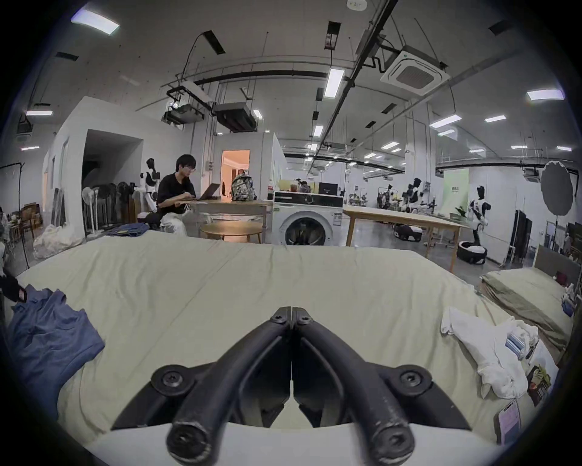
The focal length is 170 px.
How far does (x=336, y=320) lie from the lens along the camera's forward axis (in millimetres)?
367

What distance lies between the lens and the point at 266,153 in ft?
19.526

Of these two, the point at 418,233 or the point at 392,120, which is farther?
the point at 392,120

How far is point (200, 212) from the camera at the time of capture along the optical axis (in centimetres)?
168.3

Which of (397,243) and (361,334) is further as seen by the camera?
(397,243)

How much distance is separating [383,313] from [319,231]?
1.137 m

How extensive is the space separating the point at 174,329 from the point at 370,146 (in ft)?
31.782

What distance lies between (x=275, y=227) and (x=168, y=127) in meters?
5.861

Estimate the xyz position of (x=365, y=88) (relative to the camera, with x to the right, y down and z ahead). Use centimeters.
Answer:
(280.1, -541.9, 455.6)

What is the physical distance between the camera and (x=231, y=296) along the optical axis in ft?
1.412

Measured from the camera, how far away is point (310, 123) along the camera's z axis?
7663 mm

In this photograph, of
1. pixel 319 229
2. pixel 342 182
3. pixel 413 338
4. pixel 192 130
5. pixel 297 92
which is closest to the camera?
pixel 413 338

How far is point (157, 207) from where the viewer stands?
5.085ft

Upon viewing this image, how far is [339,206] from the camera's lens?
1.404 m

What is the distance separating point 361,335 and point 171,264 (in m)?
0.670

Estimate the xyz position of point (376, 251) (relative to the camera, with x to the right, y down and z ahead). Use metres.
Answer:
(0.479, 0.100, 0.882)

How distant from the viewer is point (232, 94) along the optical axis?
17.841ft

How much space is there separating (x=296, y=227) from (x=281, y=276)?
3.144ft

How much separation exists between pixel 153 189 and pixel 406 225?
232.65 inches

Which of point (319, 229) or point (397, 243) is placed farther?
point (397, 243)

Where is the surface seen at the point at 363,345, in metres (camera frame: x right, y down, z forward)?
(0.149, 0.232, 0.288)

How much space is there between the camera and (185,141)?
502.1cm

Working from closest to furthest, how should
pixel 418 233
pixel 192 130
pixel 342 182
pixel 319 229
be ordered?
pixel 319 229, pixel 418 233, pixel 192 130, pixel 342 182
